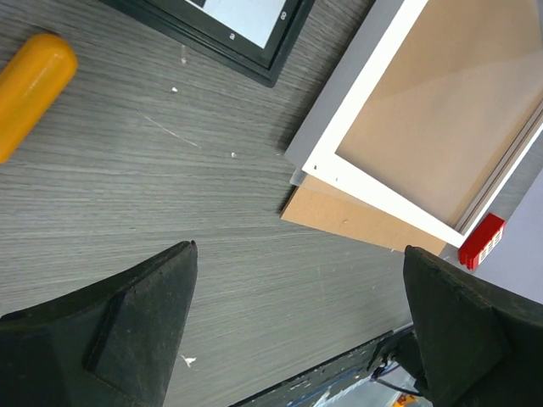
Question: Hey, is the hand aimed at the yellow-handled screwdriver at pixel (4, 114) to within about 49 millimetres?
1. No 2. Yes
Answer: 1

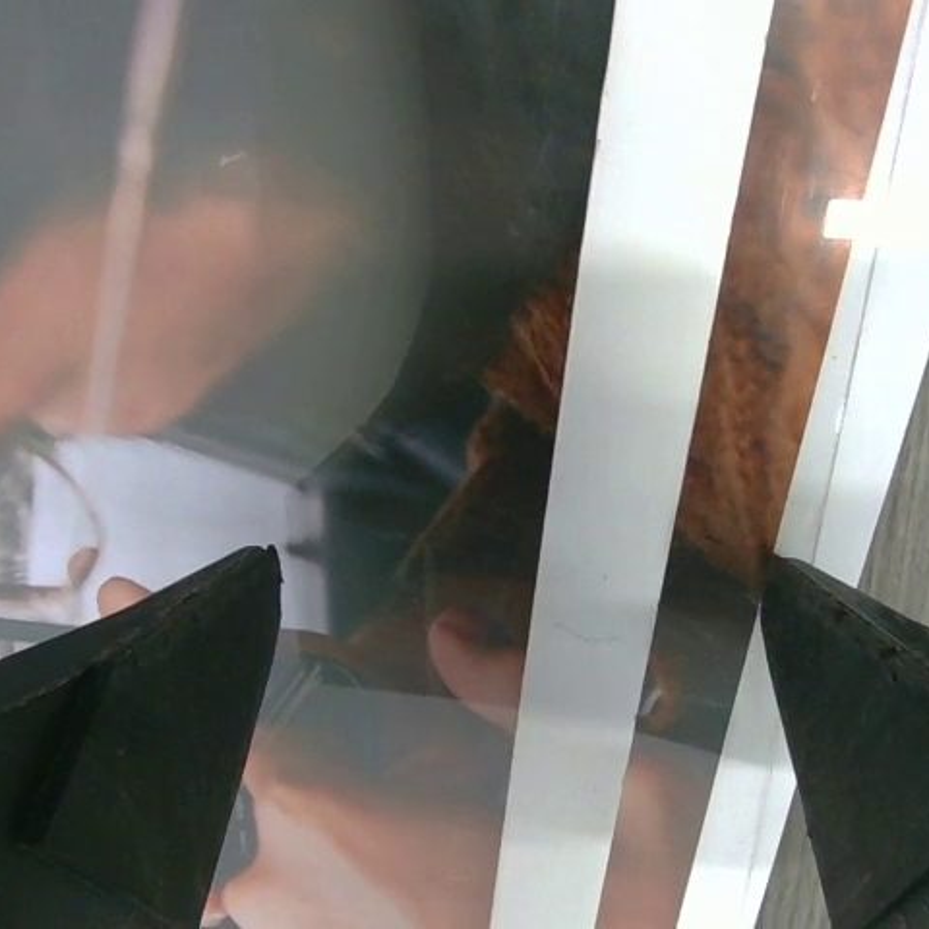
Question: Hey, is the hand aimed at the white bar at pixel (686, 57) to within about 50 millimetres?
1. No 2. Yes
Answer: 1

